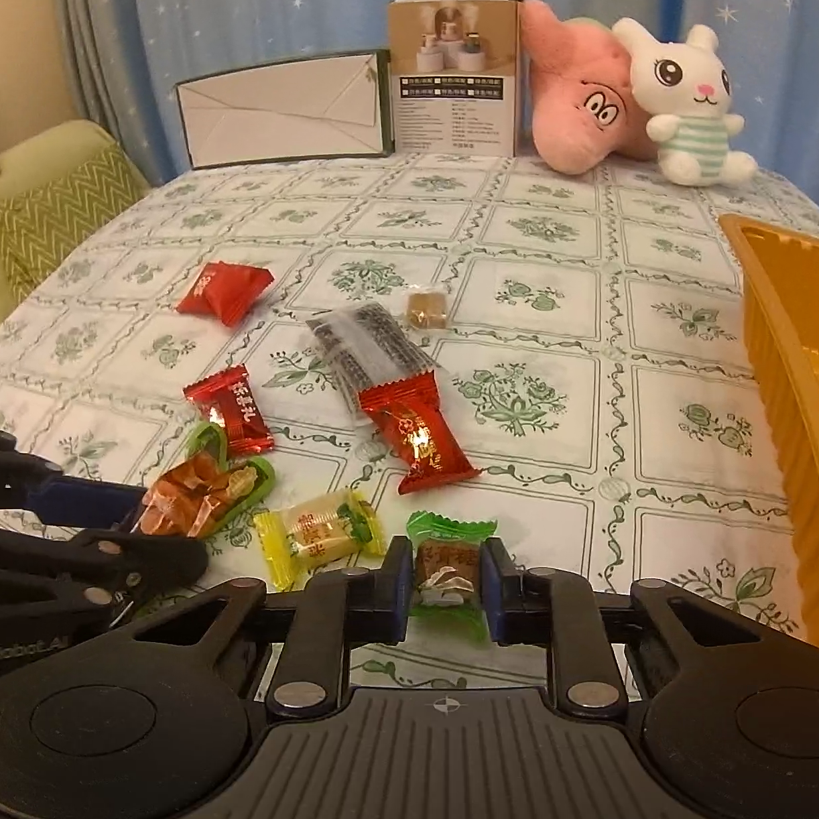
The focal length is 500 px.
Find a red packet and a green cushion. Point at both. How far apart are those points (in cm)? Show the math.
Red packet: pixel (404, 409), depth ≈ 19.3 cm
Green cushion: pixel (35, 228), depth ≈ 78.0 cm
Offset across the image ≈ 101.3 cm
Depth offset = 78.0 − 19.3 = 58.7 cm
Straight-line distance = √(offset across the image² + depth offset²) = √(101.3² + 58.7²) = 117.1 cm
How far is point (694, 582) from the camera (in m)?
0.159
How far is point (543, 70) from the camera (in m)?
0.415
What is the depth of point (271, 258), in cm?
33.1
